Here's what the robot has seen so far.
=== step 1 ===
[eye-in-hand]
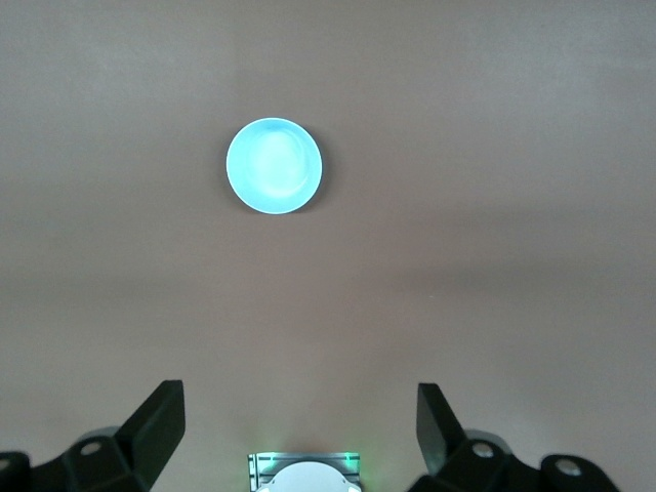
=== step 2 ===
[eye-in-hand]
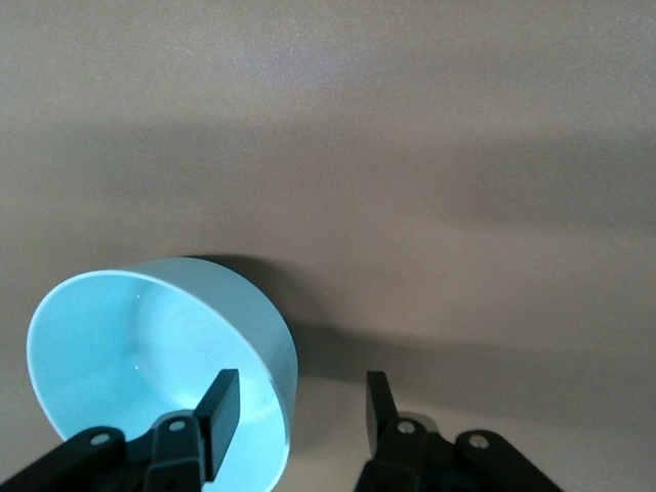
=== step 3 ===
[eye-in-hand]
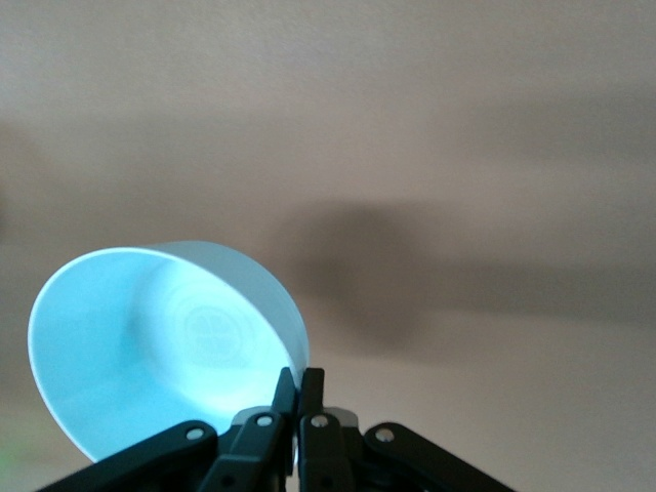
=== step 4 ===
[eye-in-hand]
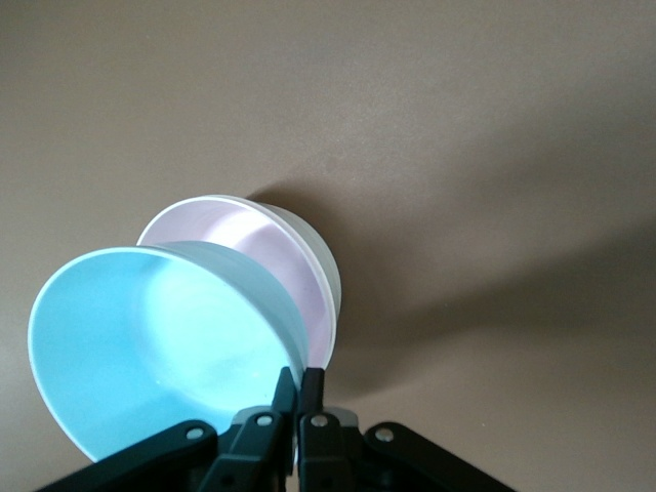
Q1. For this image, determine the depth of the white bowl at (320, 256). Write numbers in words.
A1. twenty-two centimetres

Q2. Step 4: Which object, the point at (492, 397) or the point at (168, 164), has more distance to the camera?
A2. the point at (168, 164)

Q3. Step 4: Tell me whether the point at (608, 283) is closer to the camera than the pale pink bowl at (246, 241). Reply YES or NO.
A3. YES

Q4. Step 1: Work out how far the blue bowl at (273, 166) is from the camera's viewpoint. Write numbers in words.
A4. fifty-four centimetres

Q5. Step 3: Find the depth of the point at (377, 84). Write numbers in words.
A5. twenty-two centimetres

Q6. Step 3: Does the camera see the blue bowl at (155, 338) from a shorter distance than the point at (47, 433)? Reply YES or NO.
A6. YES

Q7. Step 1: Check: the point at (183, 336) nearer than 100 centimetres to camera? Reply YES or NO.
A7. YES

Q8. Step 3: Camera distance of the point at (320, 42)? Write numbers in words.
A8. twenty-two centimetres

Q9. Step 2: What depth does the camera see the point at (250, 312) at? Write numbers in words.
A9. fifteen centimetres

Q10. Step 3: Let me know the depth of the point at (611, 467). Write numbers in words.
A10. twenty-eight centimetres

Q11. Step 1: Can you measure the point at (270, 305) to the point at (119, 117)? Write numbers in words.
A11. thirty-three centimetres

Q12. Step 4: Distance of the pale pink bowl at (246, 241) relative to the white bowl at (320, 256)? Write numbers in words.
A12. five centimetres

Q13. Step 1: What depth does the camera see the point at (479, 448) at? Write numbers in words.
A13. ten centimetres

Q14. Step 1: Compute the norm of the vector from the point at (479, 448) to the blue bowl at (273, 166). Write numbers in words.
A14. forty-eight centimetres

